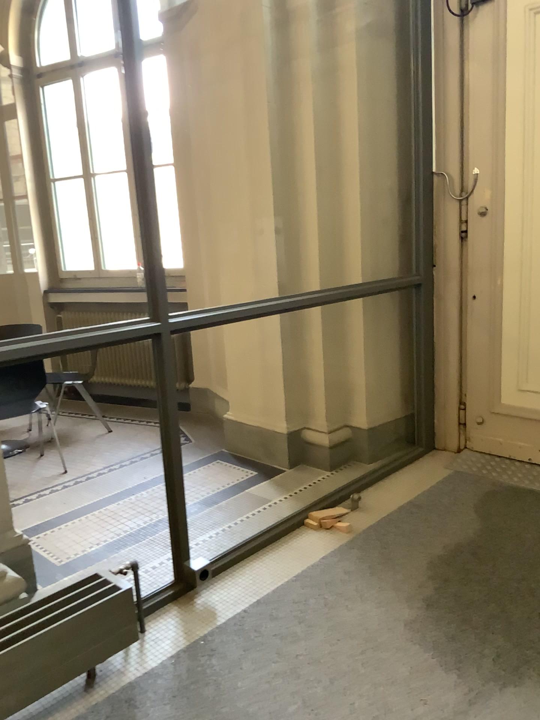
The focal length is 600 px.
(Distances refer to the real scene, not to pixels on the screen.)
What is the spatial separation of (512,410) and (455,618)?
1.69m

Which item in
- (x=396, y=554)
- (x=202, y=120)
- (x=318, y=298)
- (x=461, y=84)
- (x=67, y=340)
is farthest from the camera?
(x=202, y=120)

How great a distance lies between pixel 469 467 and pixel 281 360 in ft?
4.33

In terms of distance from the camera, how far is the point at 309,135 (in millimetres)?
3537

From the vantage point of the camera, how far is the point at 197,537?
2945mm

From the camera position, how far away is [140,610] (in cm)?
234

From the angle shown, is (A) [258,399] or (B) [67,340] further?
(A) [258,399]

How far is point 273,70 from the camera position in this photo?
11.5 ft

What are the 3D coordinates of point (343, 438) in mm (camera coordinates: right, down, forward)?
(455, 512, 3797)

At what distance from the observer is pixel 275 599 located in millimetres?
2438

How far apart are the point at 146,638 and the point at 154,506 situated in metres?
1.18

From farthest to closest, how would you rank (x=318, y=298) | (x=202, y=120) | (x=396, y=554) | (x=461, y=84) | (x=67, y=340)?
(x=202, y=120), (x=461, y=84), (x=318, y=298), (x=396, y=554), (x=67, y=340)

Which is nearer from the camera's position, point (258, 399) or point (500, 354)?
point (500, 354)

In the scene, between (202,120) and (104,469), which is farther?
(202,120)

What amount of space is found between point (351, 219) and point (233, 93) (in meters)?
1.03

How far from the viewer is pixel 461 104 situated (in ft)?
11.4

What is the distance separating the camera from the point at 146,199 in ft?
7.14

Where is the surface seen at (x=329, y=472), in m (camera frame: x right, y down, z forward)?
(0.36, 0.70, 3.69)

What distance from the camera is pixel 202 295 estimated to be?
4824 millimetres

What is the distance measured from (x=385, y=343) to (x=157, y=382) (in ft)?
6.32

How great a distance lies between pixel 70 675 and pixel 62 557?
101cm

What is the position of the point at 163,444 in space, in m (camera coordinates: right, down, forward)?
(-0.43, 0.35, 2.40)

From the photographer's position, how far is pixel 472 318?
3.69 meters
